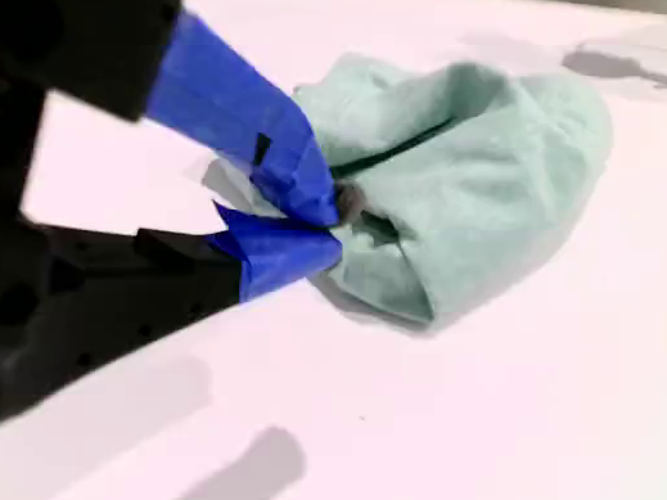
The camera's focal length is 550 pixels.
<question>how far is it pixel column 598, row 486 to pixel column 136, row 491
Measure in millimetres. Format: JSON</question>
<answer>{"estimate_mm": 110}</answer>
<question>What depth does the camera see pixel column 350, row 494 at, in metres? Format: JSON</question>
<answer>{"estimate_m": 0.133}</answer>
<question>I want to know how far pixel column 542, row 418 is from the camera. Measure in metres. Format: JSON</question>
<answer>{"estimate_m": 0.145}</answer>
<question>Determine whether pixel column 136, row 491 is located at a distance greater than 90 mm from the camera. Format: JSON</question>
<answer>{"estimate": true}</answer>
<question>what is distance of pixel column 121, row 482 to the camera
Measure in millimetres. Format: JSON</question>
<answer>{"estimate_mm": 140}</answer>
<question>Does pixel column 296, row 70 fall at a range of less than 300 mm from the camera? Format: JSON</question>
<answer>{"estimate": false}</answer>
